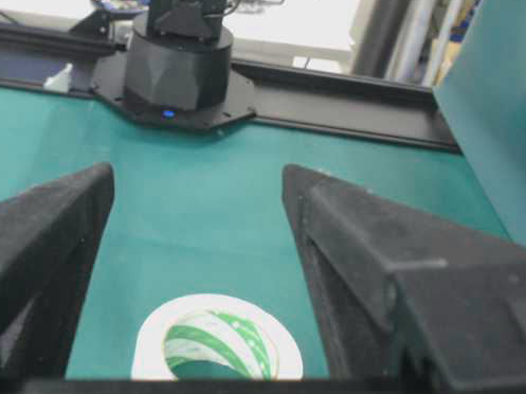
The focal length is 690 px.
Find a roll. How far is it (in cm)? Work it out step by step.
Location: (217, 340)
Edges: (137, 336), (291, 336)
Size in the image = 291 − 137 = 154 px
True size ≈ 10.6 cm
Distance from the camera = focal length × true size / size in the image = 690 × 10.6 / 154 = 47.5 cm
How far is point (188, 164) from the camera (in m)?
0.753
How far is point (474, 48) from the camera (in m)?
0.936
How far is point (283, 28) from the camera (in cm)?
133.6
